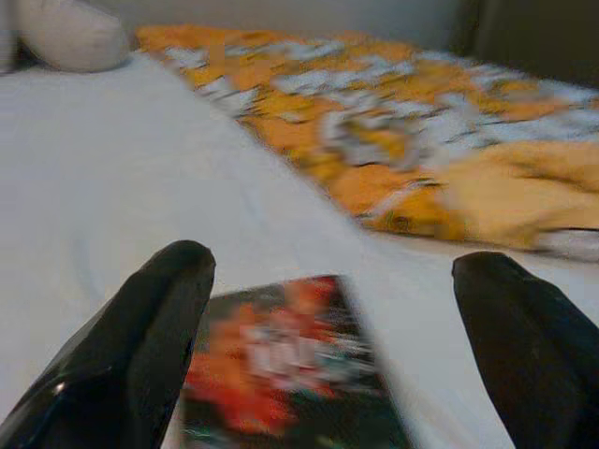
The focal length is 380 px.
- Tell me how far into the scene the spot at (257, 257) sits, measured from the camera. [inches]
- ~14.2 inches
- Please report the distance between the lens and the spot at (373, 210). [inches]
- ~15.9 inches
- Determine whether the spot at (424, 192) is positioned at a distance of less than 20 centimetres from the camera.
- nope
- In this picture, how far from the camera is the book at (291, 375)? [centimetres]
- ~25.0 centimetres
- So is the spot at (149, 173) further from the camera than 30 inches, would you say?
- nope
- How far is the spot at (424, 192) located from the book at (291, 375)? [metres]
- ~0.245 metres
